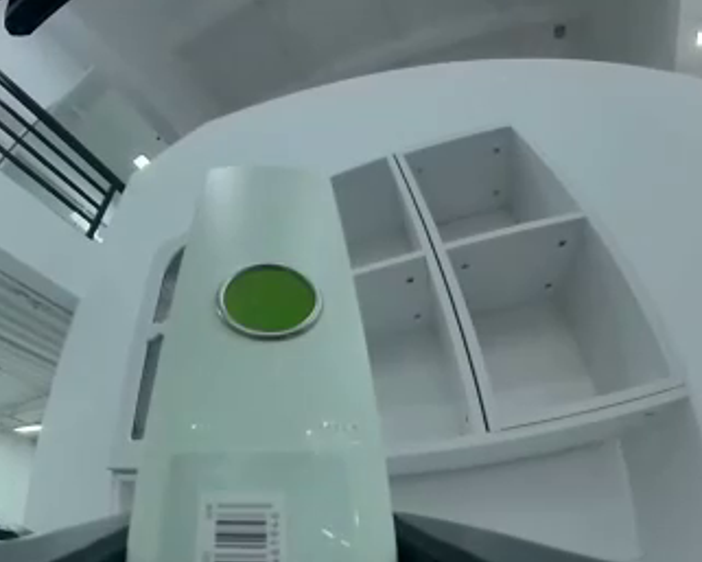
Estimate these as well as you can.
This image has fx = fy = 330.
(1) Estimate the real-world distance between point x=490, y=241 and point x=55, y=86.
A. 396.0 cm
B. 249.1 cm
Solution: A
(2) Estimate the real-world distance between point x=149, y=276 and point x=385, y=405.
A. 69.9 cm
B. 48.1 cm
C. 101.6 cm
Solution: A
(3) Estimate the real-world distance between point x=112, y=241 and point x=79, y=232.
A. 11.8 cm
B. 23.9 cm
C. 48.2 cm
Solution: B
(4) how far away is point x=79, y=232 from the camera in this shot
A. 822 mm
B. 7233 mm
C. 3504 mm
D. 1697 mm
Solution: D
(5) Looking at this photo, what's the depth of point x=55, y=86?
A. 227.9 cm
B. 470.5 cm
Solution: A
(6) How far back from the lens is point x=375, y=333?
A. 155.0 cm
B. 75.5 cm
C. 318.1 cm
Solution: B
